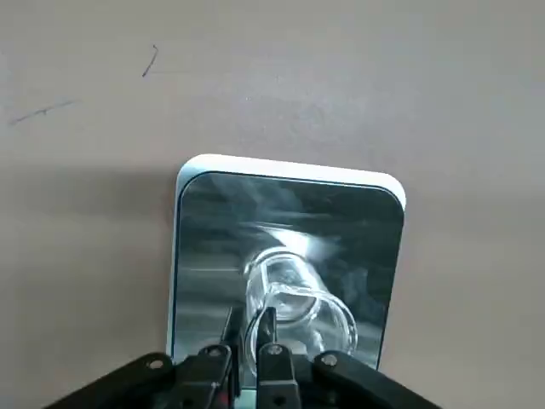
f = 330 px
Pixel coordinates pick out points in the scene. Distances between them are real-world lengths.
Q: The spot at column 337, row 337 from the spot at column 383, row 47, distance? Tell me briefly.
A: Around 18.8 centimeters, point to point.
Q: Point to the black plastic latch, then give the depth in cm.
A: I don't see the black plastic latch anywhere in the frame.
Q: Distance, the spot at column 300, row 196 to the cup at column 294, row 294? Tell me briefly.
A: Approximately 5.9 centimeters.
